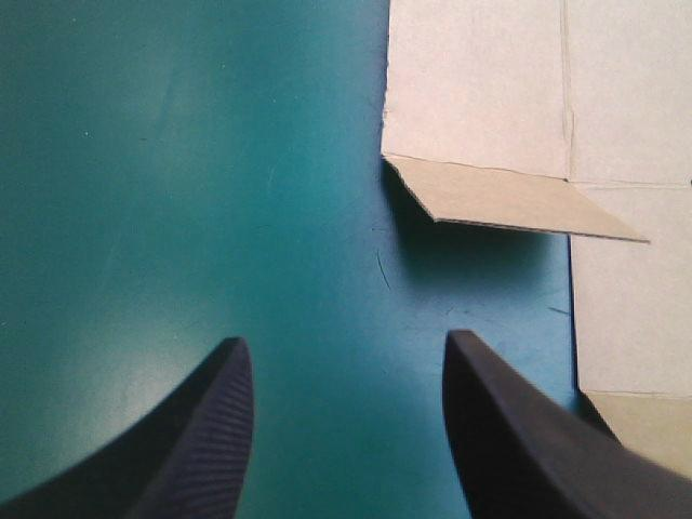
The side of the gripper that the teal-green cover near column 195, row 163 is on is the left.
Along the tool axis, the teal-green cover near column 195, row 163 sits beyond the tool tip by 191 mm.
